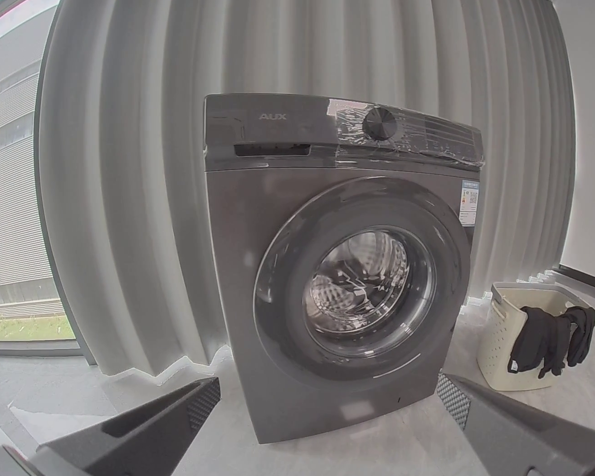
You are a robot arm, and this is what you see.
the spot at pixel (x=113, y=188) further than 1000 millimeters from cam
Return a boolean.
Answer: False
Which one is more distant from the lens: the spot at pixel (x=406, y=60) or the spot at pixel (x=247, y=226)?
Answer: The spot at pixel (x=406, y=60) is more distant.
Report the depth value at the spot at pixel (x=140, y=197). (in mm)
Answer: 717 millimeters.
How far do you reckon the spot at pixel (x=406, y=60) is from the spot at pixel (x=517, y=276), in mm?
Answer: 1606 millimeters
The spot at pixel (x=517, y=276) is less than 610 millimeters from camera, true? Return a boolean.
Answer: False
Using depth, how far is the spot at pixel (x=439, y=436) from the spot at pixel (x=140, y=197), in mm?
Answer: Around 1206 millimeters.
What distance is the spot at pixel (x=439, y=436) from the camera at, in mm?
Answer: Somewhere near 469 millimeters.
